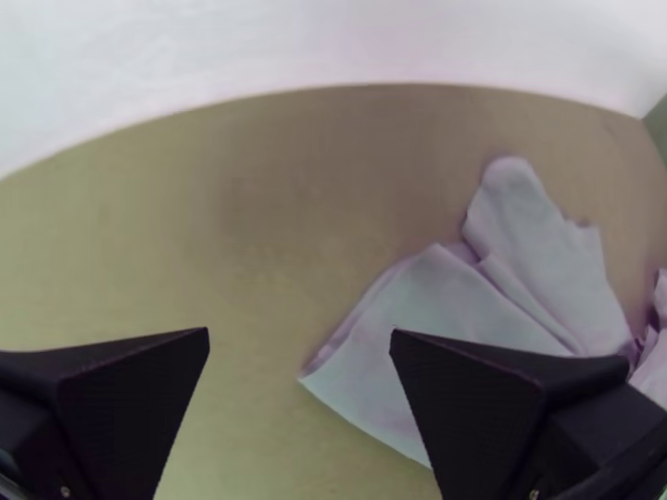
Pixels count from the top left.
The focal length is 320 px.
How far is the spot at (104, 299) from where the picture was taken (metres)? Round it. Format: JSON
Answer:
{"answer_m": 0.15}
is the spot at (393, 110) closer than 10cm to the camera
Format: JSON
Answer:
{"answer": false}
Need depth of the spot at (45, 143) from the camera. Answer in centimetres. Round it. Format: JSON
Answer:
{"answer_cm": 16}
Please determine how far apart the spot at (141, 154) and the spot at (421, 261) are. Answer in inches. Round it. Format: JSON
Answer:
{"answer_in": 7}
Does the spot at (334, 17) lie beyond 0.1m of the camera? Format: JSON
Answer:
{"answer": true}
